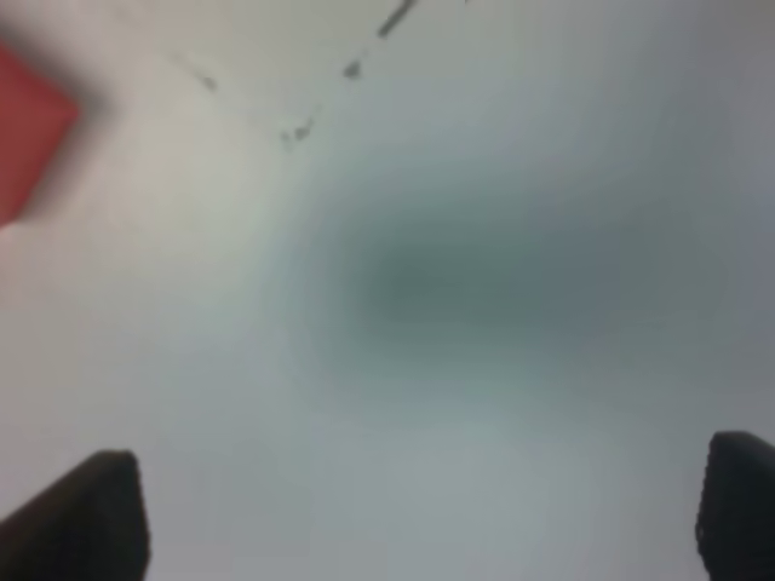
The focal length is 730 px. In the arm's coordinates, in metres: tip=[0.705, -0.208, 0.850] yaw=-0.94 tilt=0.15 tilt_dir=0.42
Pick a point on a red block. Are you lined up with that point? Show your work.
Red block: pixel (32, 115)
Where the gripper would land: (387, 303)
Error right in the image ≈ -0.093 m
Error up in the image ≈ 0.058 m
Image right, in the arm's axes = (cos(yaw), sin(yaw)) = (cos(-0.94), sin(-0.94)) = (0.590, -0.808)
Image up, in the arm's axes = (-sin(yaw), cos(yaw)) = (0.808, 0.590)
Move = error right * image right + error up * image up = -0.093 * (0.590, -0.808) + 0.058 * (0.808, 0.590) = (-0.008, 0.109) m
Goal = tip + move = (0.705, -0.208) + (-0.008, 0.109) = (0.697, -0.099) m
Length of the move = sqrt((-0.008)^2 + 0.109^2) = 0.109 m
Lined up (within 0.02 m)? 0.109 >= 0.02, so no
